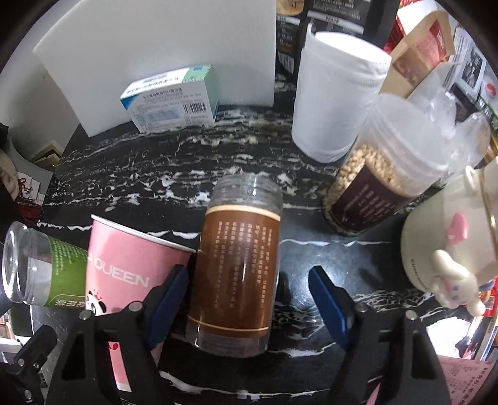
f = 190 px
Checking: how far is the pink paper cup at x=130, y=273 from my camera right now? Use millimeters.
I'd say 91mm.
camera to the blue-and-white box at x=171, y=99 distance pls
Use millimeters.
187mm, roughly.
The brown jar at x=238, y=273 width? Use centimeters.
It's about 5.2cm across.
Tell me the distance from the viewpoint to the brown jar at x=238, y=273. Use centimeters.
10.4cm.
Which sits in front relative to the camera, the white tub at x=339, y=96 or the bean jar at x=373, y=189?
Should be the bean jar.
